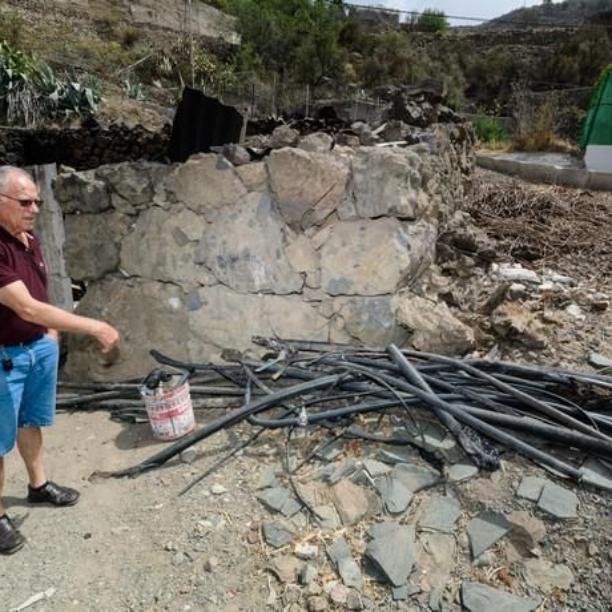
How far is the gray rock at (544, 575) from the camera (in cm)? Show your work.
Opposite edges: (521, 570), (573, 583)
Physical size ≈ 18.0 cm
Size in the image = sqrt((573 - 521)^2 + (583 - 570)^2) = 54 px
Focal length ≈ 460 px
Depth = focal length * physical size / size in the image = 460 * 18.0 / 54 = 153.3 cm
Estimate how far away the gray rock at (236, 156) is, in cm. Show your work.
Opposite edges: (221, 154), (250, 154)
Physical size ≈ 17.6 cm
Size in the image = 250 - 221 = 29 px
Depth = focal length * physical size / size in the image = 460 * 17.6 / 29 = 279.2 cm
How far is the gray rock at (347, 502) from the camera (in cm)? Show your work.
Opposite edges: (340, 480), (359, 521)
Physical size ≈ 18.2 cm
Size in the image = sqrt((359 - 340)^2 + (521 - 480)^2) = 45 px
Depth = focal length * physical size / size in the image = 460 * 18.2 / 45 = 186.0 cm
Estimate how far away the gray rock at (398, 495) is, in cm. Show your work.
Opposite edges: (379, 484), (408, 506)
Physical size ≈ 15.0 cm
Size in the image = sqrt((408 - 379)^2 + (506 - 484)^2) = 36 px
Depth = focal length * physical size / size in the image = 460 * 15.0 / 36 = 191.7 cm
